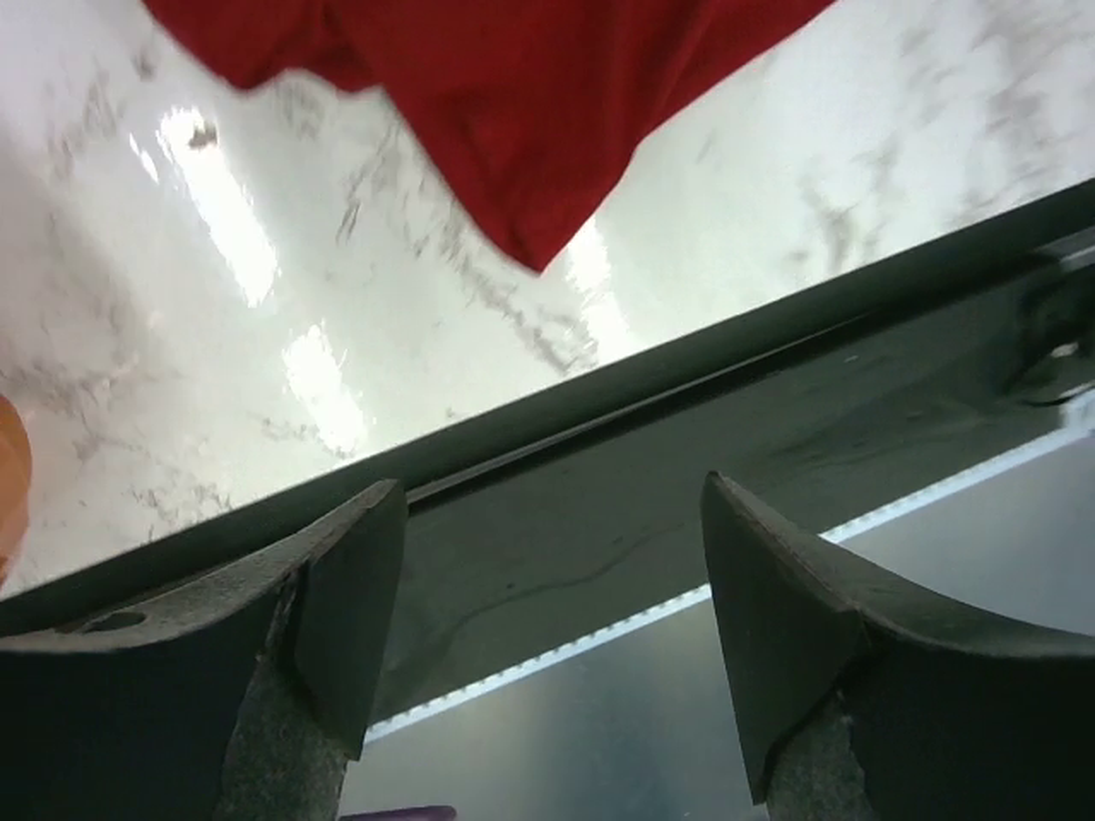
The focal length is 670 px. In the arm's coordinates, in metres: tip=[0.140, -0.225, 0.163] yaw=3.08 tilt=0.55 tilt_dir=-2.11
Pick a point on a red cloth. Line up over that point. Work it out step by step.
Red cloth: pixel (531, 98)
Spot straight below the gripper: (455, 326)
Error right in the picture ≈ 0.031 m
Error up in the picture ≈ 0.087 m
Picture right, in the arm's axes = (cos(yaw), sin(yaw)) = (cos(3.08), sin(3.08)) = (-0.998, 0.062)
Picture up, in the arm's axes = (-sin(yaw), cos(yaw)) = (-0.062, -0.998)
Move = error right × picture right + error up × picture up = 0.031 × (-0.998, 0.062) + 0.087 × (-0.062, -0.998) = (-0.036, -0.085) m
Target = tip + move = (0.140, -0.225) + (-0.036, -0.085) = (0.104, -0.310) m
Distance to move = √((-0.036)² + (-0.085)²) = 0.092 m
Lined up before the move (within 0.02 m)? 0.092 ≥ 0.02, so no
